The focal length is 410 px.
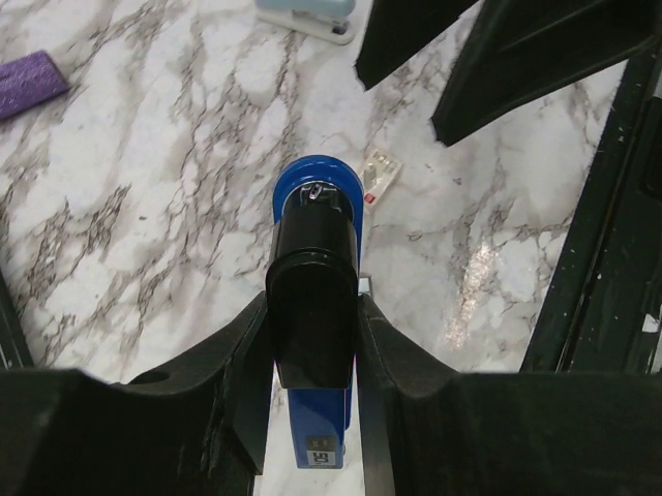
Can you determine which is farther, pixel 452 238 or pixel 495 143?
pixel 495 143

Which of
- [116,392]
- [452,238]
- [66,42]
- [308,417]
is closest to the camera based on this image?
[116,392]

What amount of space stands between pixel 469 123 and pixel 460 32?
0.338 metres

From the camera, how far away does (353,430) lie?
12.44 inches

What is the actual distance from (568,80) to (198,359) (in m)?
0.159

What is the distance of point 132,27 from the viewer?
0.417 m

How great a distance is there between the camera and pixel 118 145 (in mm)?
379

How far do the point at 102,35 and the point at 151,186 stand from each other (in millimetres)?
184

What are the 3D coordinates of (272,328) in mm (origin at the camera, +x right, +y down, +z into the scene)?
(-19, 24, 129)

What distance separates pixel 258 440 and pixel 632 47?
0.181 metres

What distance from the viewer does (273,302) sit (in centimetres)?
12.3

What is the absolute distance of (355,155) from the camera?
0.381 metres

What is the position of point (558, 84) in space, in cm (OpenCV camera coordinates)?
(8.4, -6.4, 15.1)

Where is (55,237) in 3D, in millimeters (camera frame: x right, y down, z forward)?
(-246, -14, 354)

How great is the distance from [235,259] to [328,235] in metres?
0.243

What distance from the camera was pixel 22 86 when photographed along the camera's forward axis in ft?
1.189

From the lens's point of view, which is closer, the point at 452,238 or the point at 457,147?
the point at 452,238

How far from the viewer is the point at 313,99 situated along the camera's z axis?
397 mm

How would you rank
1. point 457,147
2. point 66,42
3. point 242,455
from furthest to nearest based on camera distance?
point 66,42 → point 457,147 → point 242,455

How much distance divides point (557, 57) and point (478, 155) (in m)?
0.245

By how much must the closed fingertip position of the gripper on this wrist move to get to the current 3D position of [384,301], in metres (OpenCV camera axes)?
(0.049, 0.022, 0.195)

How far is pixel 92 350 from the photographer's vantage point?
1.075 ft

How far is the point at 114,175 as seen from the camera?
37.1 centimetres

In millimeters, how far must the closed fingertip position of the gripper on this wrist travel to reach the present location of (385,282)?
206

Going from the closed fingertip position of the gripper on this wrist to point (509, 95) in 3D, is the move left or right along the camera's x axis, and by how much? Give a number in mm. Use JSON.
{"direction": "right", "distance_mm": 72}

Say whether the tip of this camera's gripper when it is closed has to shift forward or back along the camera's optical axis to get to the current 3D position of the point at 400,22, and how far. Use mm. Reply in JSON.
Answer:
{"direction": "forward", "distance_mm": 50}

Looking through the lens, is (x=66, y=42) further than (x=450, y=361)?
Yes
